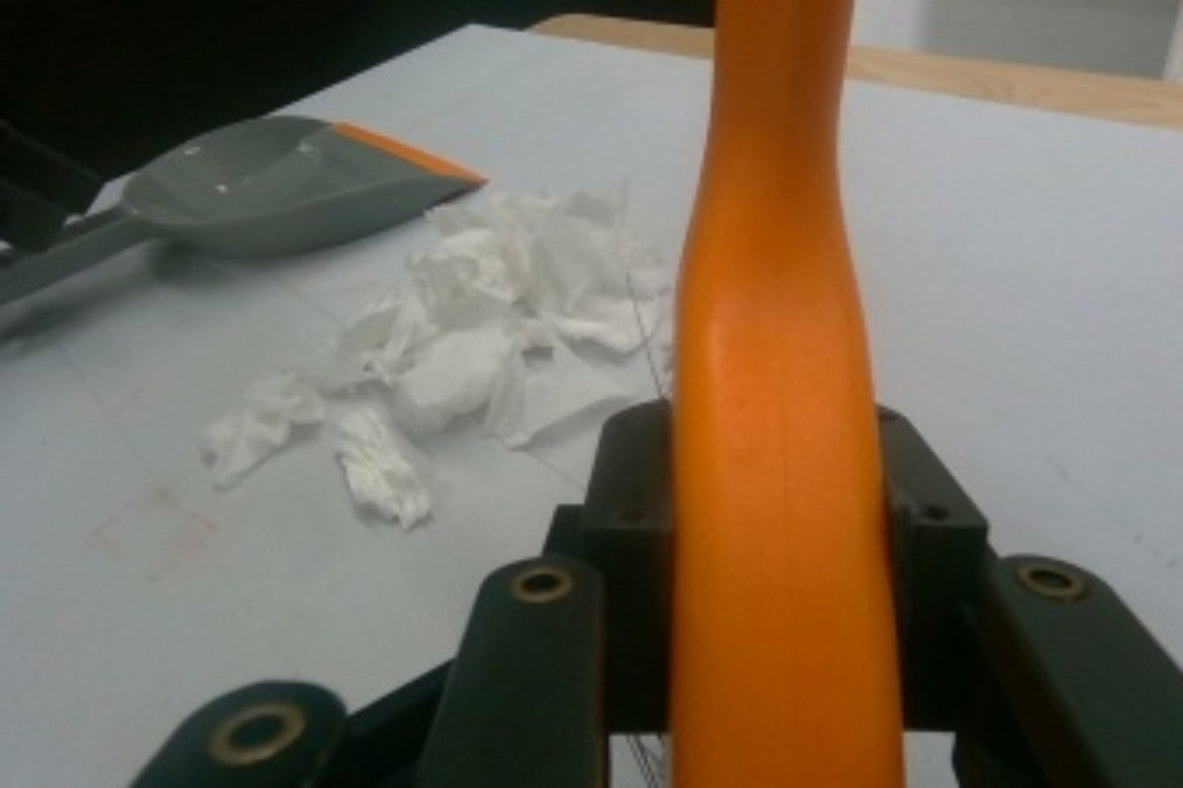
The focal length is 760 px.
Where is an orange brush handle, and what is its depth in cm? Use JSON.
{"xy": [789, 744], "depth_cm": 6.8}
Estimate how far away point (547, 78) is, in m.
0.513
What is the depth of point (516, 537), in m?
0.227
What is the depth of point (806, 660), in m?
0.071
